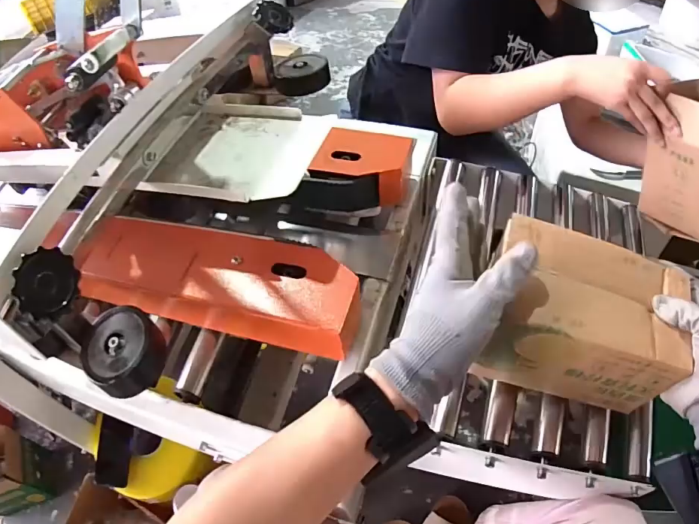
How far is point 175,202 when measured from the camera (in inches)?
24.54

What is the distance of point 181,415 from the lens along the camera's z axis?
0.45 metres

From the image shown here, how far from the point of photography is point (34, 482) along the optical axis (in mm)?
844

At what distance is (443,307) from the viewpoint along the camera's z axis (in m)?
0.30

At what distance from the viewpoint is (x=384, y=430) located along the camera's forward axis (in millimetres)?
287

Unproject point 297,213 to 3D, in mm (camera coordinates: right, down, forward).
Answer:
(-71, -69, 640)

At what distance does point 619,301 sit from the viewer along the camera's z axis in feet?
1.08

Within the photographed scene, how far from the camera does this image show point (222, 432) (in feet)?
1.46

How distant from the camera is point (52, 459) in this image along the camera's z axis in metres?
0.93

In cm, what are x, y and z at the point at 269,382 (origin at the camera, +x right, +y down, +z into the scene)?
(-10.7, 15.6, 59.1)

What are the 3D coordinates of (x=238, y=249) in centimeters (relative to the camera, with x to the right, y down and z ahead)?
(-11.8, -1.5, 48.9)

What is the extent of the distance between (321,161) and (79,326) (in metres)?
0.33

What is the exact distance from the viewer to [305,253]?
0.47 meters
